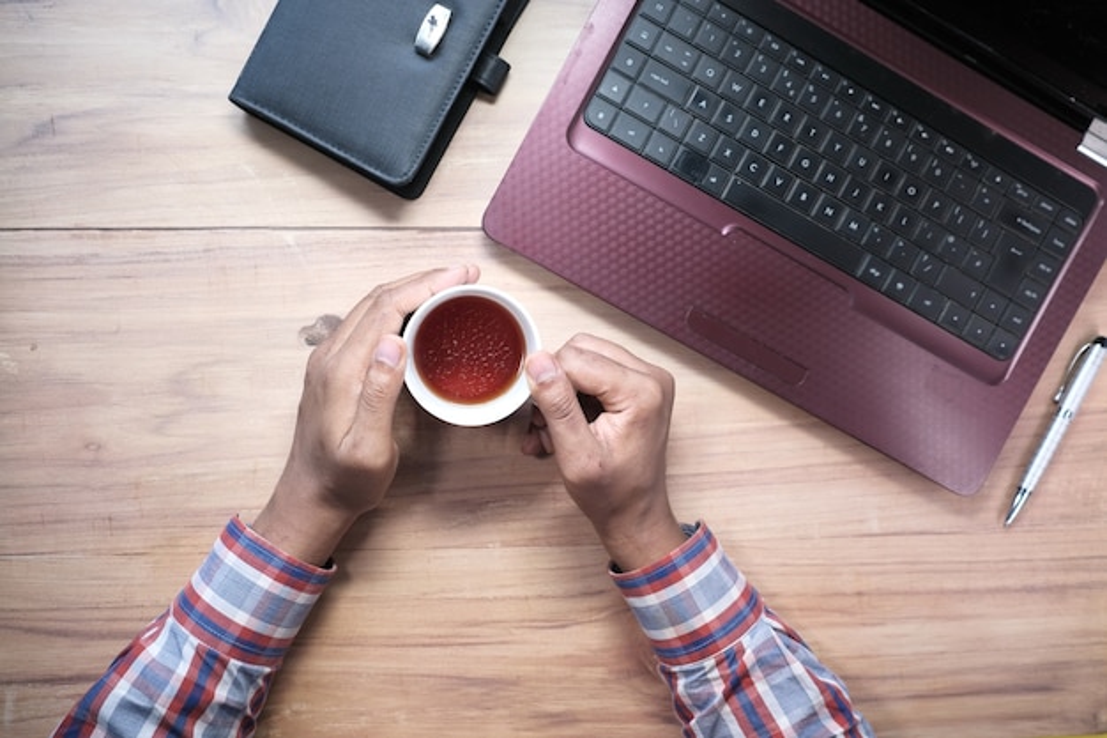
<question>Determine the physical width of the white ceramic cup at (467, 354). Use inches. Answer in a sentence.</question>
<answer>To fit around the white ceramic cup at (467, 354), the fingers should spread 3.3 in.</answer>
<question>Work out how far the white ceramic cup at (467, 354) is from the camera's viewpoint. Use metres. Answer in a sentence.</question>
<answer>Relative to the camera, the white ceramic cup at (467, 354) sits at a depth of 0.795 m.</answer>
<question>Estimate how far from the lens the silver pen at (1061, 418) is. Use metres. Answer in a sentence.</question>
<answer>Along the camera's viewing axis, the silver pen at (1061, 418) is 0.860 m out.</answer>
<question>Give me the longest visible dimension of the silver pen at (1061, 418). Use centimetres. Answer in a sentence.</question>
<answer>The physical length of the silver pen at (1061, 418) comes to roughly 14.0 cm.</answer>
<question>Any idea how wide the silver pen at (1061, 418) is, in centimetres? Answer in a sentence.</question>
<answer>In reality, the silver pen at (1061, 418) is 1.1 cm wide.</answer>
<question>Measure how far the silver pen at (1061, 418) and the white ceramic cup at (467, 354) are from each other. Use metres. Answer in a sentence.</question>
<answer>The segment joining the silver pen at (1061, 418) and the white ceramic cup at (467, 354) has a length of 0.396 m.</answer>
